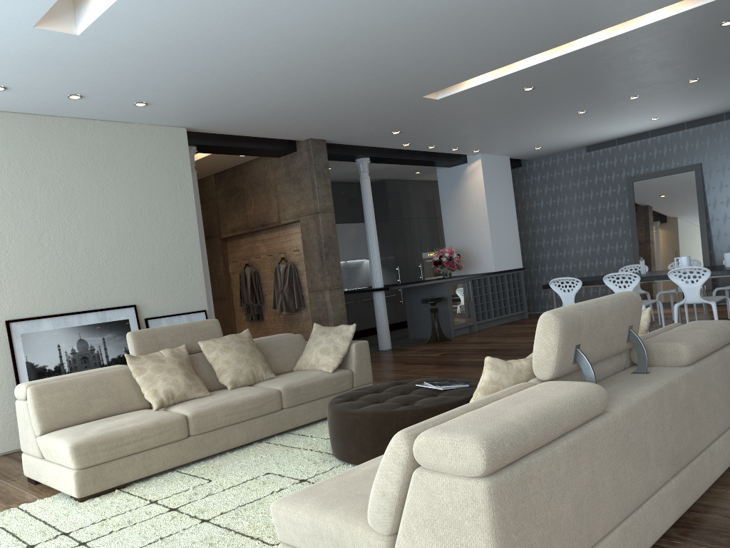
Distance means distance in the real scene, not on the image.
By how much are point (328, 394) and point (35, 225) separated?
3.12 meters

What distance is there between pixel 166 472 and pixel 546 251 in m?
9.54

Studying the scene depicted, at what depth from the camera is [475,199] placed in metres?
11.1

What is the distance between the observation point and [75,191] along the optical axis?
603 cm

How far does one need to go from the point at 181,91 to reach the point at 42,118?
137cm

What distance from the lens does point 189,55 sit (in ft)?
16.0

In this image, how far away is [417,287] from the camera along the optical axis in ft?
34.2

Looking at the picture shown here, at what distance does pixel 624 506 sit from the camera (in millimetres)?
2171

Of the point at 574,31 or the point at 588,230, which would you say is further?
the point at 588,230

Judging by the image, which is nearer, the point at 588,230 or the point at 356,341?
the point at 356,341

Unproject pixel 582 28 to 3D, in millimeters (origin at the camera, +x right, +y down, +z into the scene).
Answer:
(1839, -2067, 5337)

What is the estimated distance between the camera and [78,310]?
5961 mm

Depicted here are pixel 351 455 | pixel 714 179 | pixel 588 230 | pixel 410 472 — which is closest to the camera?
pixel 410 472

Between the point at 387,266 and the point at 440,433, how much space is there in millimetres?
10942

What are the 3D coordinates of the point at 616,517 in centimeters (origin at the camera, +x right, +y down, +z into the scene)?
(84, 82, 212)

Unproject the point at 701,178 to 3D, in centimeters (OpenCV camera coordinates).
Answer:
(539, -154, 1014)

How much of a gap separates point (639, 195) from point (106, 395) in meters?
9.40

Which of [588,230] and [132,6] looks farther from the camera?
[588,230]

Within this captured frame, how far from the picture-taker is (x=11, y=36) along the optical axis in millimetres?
4160

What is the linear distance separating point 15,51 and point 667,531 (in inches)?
191

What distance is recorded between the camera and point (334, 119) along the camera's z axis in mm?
7373

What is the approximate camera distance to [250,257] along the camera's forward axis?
952cm

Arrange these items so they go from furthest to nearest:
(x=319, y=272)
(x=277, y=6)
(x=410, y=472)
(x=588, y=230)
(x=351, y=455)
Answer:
(x=588, y=230)
(x=319, y=272)
(x=277, y=6)
(x=351, y=455)
(x=410, y=472)
